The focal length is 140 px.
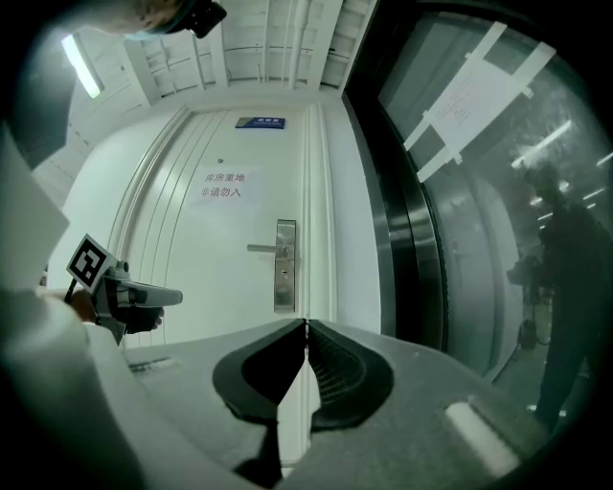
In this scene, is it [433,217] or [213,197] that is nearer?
[433,217]

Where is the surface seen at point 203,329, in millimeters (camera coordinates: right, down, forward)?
(-364, 302, 399)

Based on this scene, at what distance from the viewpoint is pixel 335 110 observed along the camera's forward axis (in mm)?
804

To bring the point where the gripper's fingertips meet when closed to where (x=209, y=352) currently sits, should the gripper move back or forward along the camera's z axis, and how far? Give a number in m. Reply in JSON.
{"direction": "back", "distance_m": 0.058}

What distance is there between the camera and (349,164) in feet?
2.117

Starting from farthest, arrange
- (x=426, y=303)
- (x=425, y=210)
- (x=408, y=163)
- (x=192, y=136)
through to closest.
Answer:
(x=192, y=136)
(x=408, y=163)
(x=425, y=210)
(x=426, y=303)

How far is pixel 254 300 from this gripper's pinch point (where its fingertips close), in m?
0.413

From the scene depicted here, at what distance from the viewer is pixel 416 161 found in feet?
1.515

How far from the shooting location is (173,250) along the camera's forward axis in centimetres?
45.0

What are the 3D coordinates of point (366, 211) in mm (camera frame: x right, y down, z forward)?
(250, -139, 583)

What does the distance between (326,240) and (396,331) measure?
391 mm

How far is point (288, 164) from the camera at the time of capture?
24.60 inches

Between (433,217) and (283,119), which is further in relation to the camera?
(283,119)

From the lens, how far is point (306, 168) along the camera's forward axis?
0.593 m

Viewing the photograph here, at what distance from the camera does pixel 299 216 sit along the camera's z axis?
558 millimetres

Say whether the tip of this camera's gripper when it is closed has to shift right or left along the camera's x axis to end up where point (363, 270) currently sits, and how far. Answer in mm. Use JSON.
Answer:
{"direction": "right", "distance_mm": 213}

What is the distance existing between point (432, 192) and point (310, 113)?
0.834 m

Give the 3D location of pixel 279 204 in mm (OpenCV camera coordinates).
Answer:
(-113, -157, 561)

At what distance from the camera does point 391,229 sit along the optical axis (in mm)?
489

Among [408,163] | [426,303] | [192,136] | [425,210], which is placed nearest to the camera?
[426,303]

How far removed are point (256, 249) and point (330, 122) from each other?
2.907 feet

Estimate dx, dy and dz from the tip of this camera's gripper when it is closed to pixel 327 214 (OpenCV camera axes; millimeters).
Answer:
(79, -158, 414)

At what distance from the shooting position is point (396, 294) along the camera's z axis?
1.391ft

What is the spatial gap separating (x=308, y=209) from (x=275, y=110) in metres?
0.806

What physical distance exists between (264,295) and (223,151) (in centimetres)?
71.1

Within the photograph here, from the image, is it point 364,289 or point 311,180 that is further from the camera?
point 311,180

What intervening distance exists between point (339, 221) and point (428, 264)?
360 millimetres
